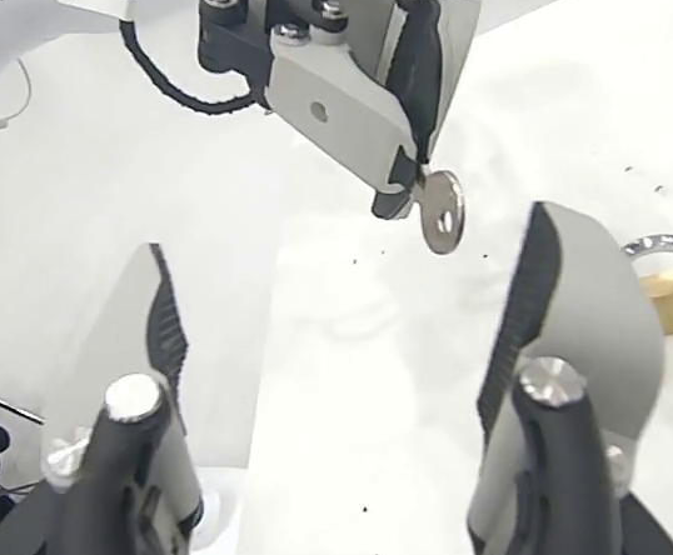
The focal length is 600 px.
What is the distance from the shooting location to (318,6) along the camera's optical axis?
6.31 inches

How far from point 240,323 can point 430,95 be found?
4.906 feet

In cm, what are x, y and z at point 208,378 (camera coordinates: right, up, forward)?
(-32.5, -25.4, 156.3)

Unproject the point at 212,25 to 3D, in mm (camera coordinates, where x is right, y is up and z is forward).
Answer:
(-35, 73, 167)

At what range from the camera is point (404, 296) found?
378 millimetres

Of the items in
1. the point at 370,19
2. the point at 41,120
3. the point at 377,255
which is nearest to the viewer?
the point at 370,19

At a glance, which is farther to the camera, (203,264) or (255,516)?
(203,264)

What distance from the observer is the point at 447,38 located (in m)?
0.173

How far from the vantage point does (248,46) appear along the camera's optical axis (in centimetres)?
16.4

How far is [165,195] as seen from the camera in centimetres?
228.6

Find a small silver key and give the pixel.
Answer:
(442, 215)

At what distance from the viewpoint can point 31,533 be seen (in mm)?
78

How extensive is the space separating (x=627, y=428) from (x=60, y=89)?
434.1 cm

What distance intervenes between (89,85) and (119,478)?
4.038 m

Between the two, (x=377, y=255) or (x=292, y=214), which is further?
(x=292, y=214)

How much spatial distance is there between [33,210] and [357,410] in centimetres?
293.3

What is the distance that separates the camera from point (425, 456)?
305mm

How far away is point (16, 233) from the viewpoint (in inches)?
108.46
